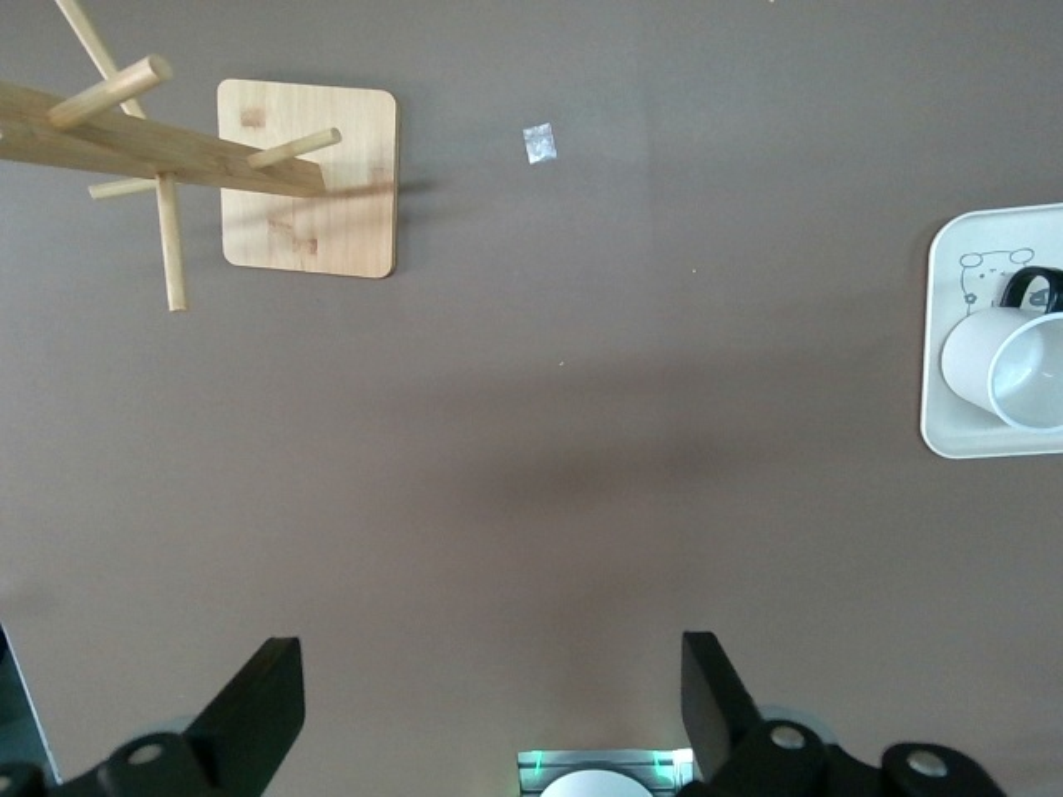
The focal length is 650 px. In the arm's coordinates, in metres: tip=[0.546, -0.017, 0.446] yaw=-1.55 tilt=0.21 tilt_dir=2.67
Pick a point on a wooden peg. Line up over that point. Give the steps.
Wooden peg: pixel (150, 70)
Spot straight below the gripper: (573, 341)
Offset right in the picture ≈ -0.149 m
Offset up in the picture ≈ 0.166 m
Picture right, in the arm's axes = (cos(yaw), sin(yaw)) = (cos(-1.55), sin(-1.55)) = (0.021, -1.000)
Picture up, in the arm's axes = (-sin(yaw), cos(yaw)) = (1.000, 0.021)
Move = offset right × picture right + offset up × picture up = -0.149 × (0.021, -1.000) + 0.166 × (1.000, 0.021) = (0.163, 0.152) m
Target = tip + move = (0.546, -0.017) + (0.163, 0.152) = (0.709, 0.135) m
Length of the move = √(0.163² + 0.152²) = 0.223 m
Lined up to begin with (within 0.02 m)? 0.223 ≥ 0.02, so no
